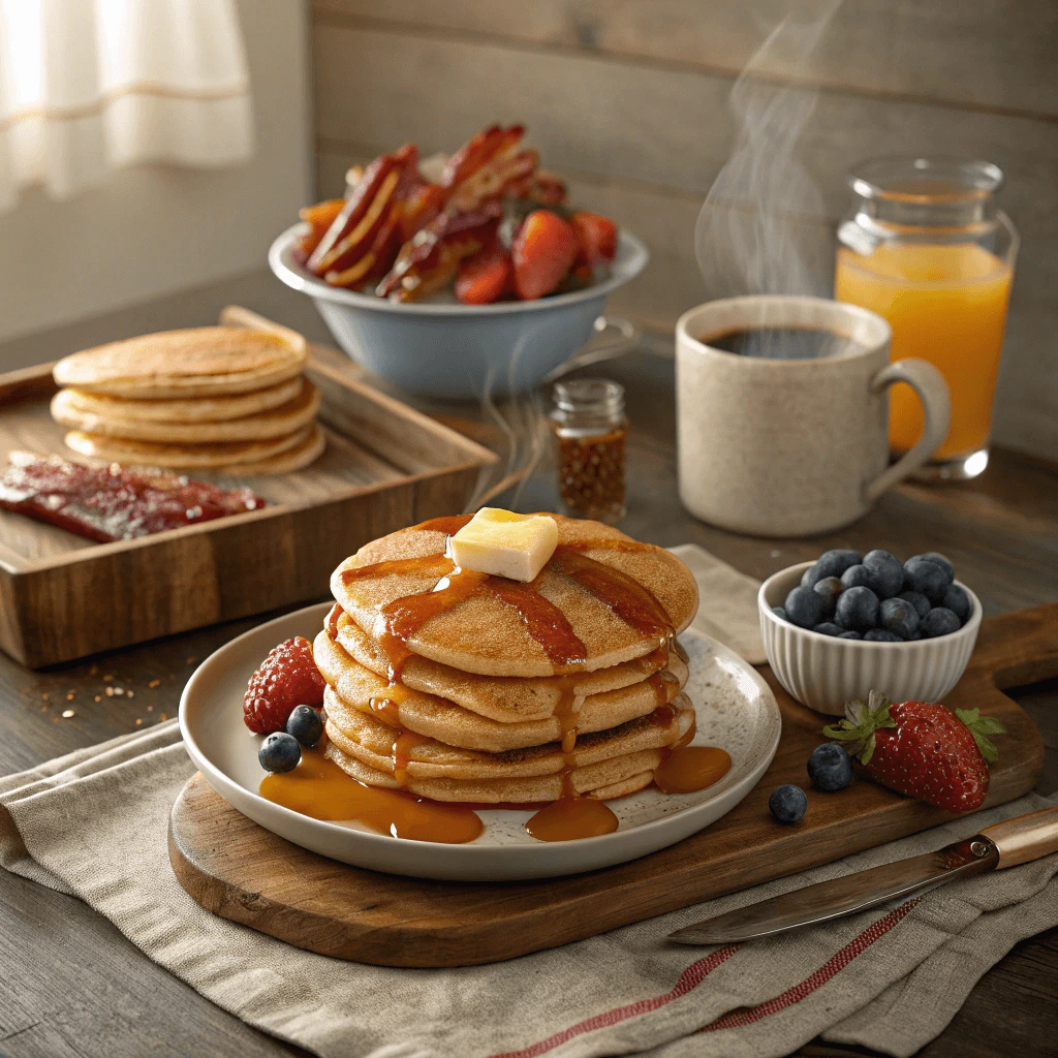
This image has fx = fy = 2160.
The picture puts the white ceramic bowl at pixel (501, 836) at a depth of 75 cm.
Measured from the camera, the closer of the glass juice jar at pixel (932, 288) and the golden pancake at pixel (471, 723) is the golden pancake.
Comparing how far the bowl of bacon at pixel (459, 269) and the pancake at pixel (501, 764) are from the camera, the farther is the bowl of bacon.
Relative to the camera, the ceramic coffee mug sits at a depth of 99 cm.
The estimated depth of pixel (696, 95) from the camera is 127 cm.
